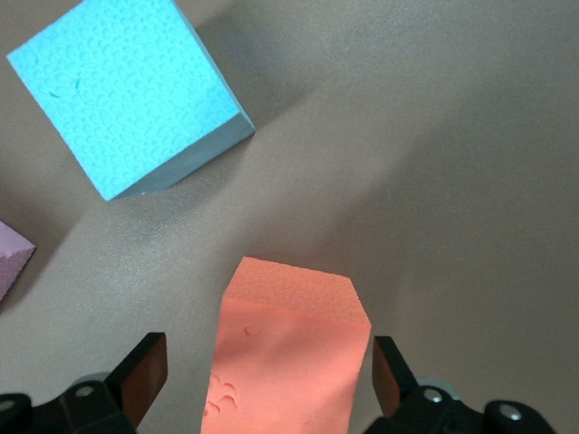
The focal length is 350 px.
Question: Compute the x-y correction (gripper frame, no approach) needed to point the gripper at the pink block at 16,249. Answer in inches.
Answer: The gripper should go 5.2 inches to the left and 1.8 inches up.

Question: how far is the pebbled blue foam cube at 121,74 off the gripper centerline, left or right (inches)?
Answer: Looks like 1.9 inches to the left.

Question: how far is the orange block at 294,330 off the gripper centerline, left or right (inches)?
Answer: Looks like 0.4 inches to the right.

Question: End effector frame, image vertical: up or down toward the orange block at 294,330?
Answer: Nudge it up.

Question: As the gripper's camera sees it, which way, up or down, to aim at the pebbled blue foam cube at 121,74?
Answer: Direction: up.

